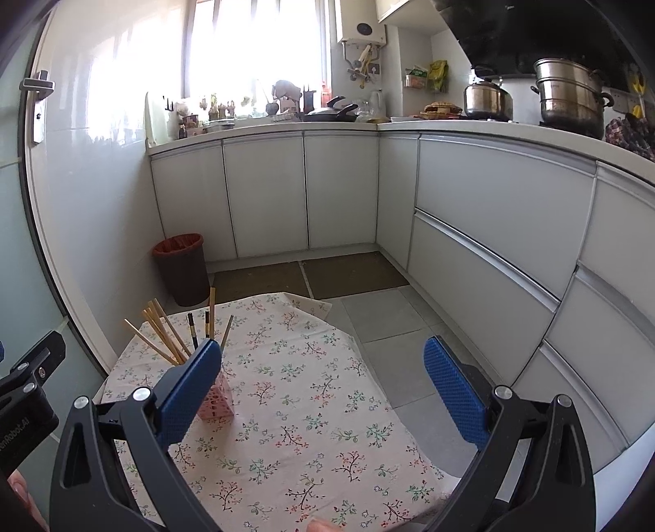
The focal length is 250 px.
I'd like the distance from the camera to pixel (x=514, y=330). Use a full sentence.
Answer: The z-distance from the camera to pixel (x=514, y=330) is 54.4 centimeters.
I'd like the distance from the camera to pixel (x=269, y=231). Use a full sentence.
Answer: The z-distance from the camera to pixel (x=269, y=231) is 132.7 centimeters.
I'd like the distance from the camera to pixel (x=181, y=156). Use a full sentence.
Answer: The z-distance from the camera to pixel (x=181, y=156) is 101.9 centimeters.
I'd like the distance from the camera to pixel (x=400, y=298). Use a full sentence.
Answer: The z-distance from the camera to pixel (x=400, y=298) is 114.1 centimeters.
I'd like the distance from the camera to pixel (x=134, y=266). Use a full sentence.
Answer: The z-distance from the camera to pixel (x=134, y=266) is 84.4 centimeters.
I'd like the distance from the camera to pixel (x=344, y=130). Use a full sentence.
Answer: The z-distance from the camera to pixel (x=344, y=130) is 114.1 centimeters.
